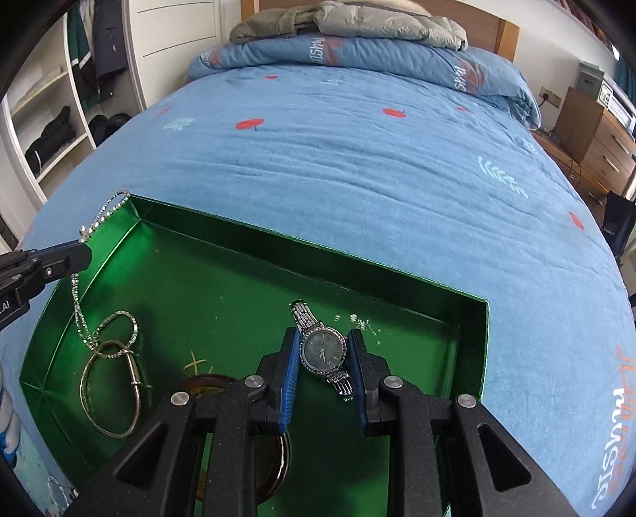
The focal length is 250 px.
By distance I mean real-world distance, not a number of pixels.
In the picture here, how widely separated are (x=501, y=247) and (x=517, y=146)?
0.44m

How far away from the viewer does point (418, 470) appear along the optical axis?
0.04m

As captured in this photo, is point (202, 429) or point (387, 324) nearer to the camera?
point (202, 429)

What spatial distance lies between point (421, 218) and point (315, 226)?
9.5 centimetres

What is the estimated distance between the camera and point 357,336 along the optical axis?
106 mm

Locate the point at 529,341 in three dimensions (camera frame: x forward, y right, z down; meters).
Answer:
(0.134, 0.160, 0.055)

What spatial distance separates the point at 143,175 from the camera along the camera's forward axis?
0.802 ft

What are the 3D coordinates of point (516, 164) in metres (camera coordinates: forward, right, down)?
(0.312, 0.353, -0.195)

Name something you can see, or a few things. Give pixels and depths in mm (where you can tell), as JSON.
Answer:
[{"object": "silver wristwatch", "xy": [322, 351], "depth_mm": 107}, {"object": "thin gold bangle", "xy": [108, 393]}, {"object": "green tray", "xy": [310, 246], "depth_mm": 138}]

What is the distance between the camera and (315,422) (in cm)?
11.1

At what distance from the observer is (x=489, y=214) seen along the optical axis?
21.7 centimetres

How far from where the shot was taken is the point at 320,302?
0.486 feet

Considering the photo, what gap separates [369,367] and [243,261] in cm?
11.5

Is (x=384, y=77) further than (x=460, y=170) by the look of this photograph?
Yes

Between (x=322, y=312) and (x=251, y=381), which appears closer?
(x=251, y=381)

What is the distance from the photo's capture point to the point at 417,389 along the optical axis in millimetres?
70

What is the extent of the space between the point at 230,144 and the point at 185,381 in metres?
0.28

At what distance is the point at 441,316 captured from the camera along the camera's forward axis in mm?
137
